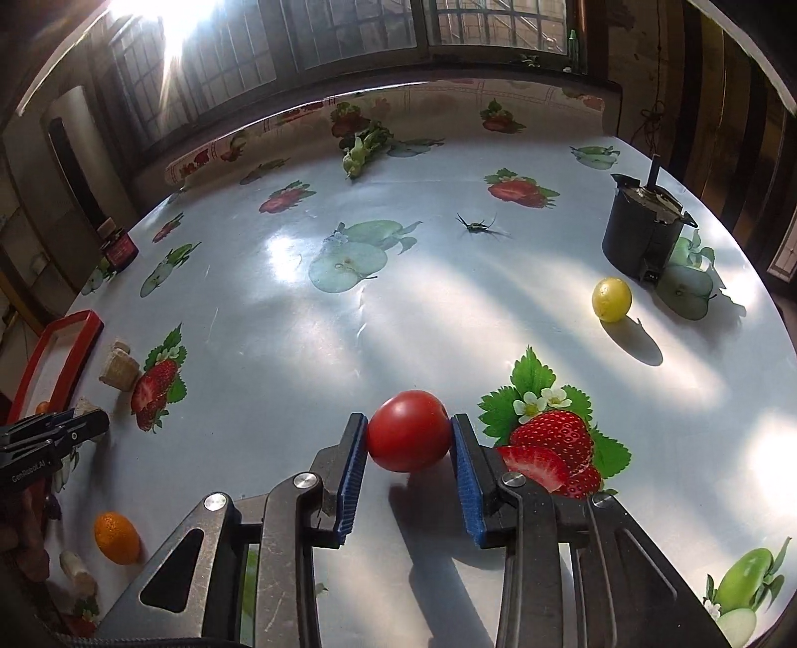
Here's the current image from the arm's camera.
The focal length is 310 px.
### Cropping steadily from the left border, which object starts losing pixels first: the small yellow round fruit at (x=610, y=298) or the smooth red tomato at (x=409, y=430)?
the smooth red tomato

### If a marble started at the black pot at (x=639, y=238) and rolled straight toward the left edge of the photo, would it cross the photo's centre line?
yes

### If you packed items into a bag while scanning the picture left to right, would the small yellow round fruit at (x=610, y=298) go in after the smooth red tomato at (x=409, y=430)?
yes

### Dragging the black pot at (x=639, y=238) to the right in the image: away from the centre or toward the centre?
away from the centre

